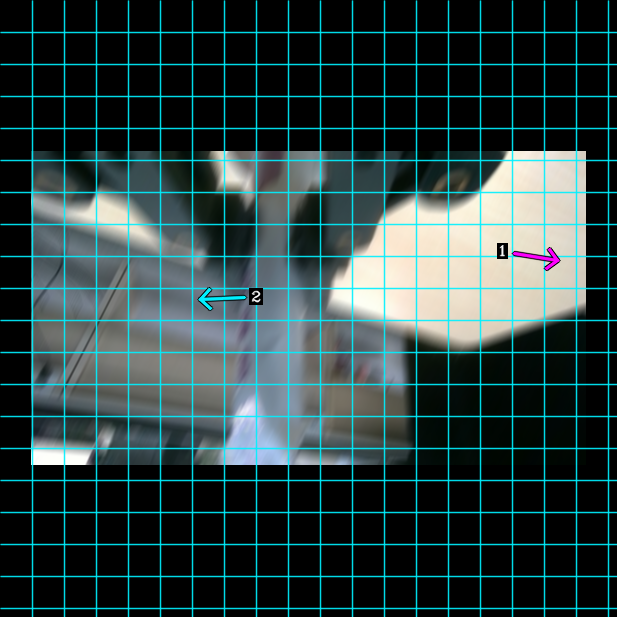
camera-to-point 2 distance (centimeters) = 170
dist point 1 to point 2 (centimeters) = 166
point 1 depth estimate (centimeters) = 32
